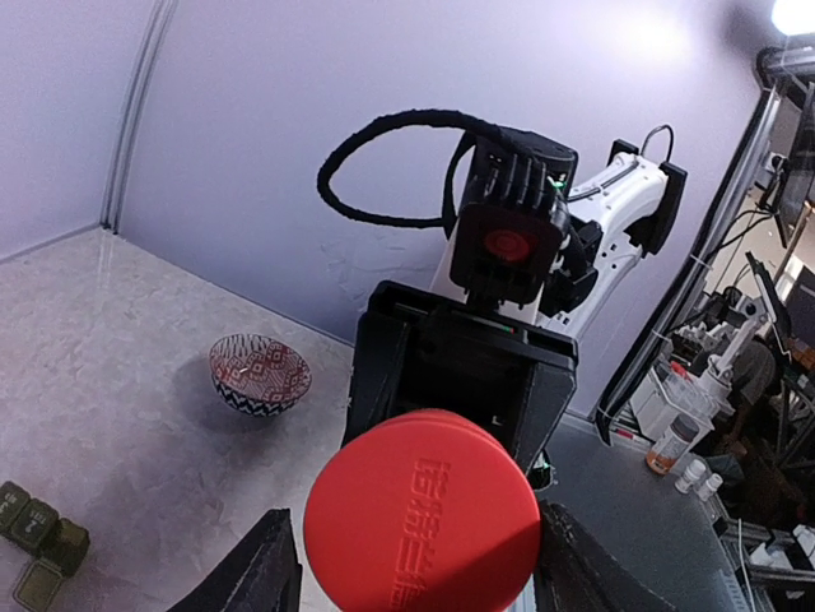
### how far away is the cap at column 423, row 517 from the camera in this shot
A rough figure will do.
I'd estimate 3 inches.

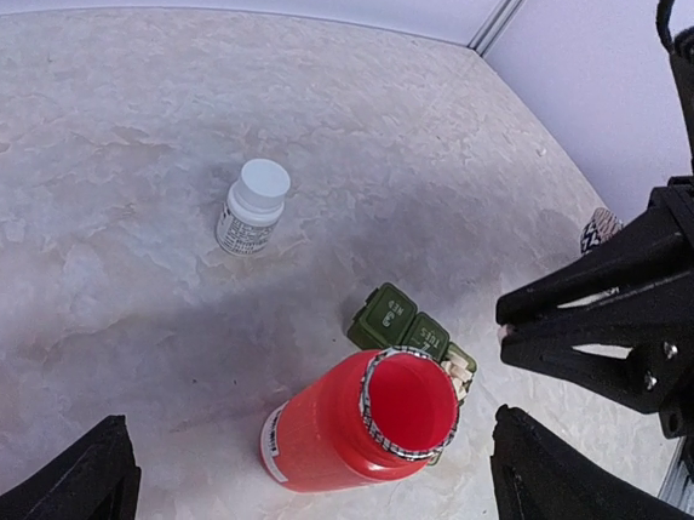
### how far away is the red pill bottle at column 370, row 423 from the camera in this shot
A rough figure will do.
I'd estimate 5 inches.

